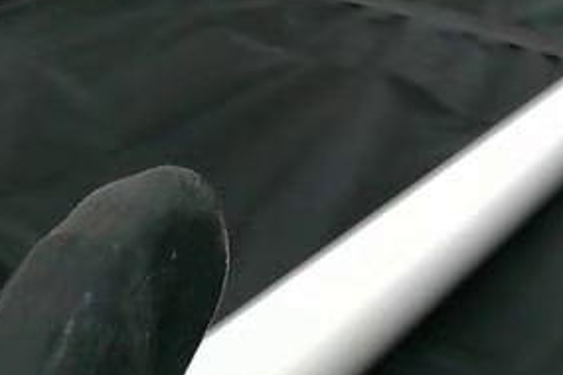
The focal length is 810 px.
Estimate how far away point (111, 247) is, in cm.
7.3
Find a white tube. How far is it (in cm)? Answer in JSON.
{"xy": [265, 372], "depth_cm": 19.6}
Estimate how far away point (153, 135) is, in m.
0.369
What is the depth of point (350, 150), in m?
0.337
